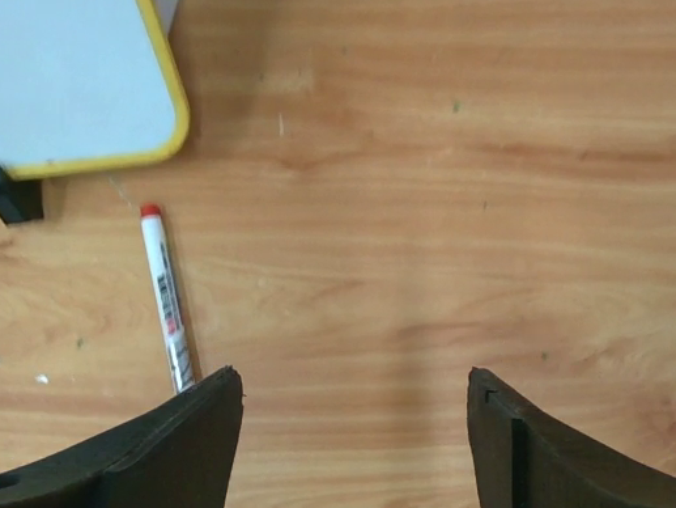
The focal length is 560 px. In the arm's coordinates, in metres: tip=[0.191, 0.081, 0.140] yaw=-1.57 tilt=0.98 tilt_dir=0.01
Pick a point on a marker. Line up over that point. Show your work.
Marker: pixel (182, 371)
Going straight down, the gripper lands at: (367, 378)
Offset right in the image ≈ -0.090 m
Offset up in the image ≈ 0.003 m
Image right, in the arm's axes = (cos(yaw), sin(yaw)) = (cos(-1.57), sin(-1.57)) = (0.001, -1.000)
Image up, in the arm's axes = (-sin(yaw), cos(yaw)) = (1.000, 0.001)
Move = offset right × image right + offset up × image up = -0.090 × (0.001, -1.000) + 0.003 × (1.000, 0.001) = (0.003, 0.090) m
Target = tip + move = (0.191, 0.081) + (0.003, 0.090) = (0.194, 0.171) m
Distance to move = √(0.003² + 0.090²) = 0.090 m
Lined up before the move (within 0.02 m)? 0.090 ≥ 0.02, so no
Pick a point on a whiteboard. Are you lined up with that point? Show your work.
Whiteboard: pixel (28, 84)
Going straight down, the gripper lands at: (367, 378)
Offset right in the image ≈ -0.140 m
Offset up in the image ≈ 0.122 m
Image right, in the arm's axes = (cos(yaw), sin(yaw)) = (cos(-1.57), sin(-1.57)) = (0.001, -1.000)
Image up, in the arm's axes = (-sin(yaw), cos(yaw)) = (1.000, 0.001)
Move = offset right × image right + offset up × image up = -0.140 × (0.001, -1.000) + 0.122 × (1.000, 0.001) = (0.122, 0.140) m
Target = tip + move = (0.191, 0.081) + (0.122, 0.140) = (0.313, 0.221) m
Distance to move = √(0.122² + 0.140²) = 0.186 m
Lined up (within 0.02 m)? 0.186 ≥ 0.02, so no
